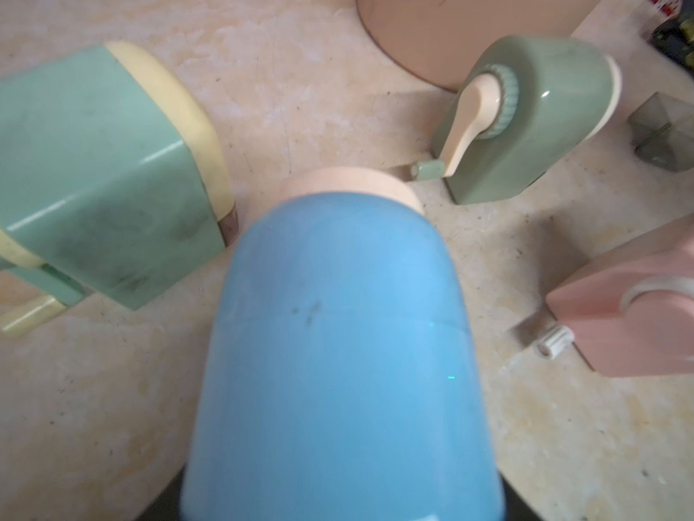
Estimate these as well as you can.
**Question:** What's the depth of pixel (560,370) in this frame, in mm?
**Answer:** 179 millimeters

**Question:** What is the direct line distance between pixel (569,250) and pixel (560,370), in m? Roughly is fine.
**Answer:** 0.09 meters

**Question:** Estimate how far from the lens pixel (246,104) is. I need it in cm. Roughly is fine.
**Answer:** 20 centimeters

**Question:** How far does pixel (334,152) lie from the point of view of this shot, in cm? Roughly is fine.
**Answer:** 20 centimeters

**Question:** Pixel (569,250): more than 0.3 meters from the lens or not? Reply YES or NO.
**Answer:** NO

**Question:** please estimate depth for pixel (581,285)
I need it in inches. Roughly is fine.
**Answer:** 7 inches

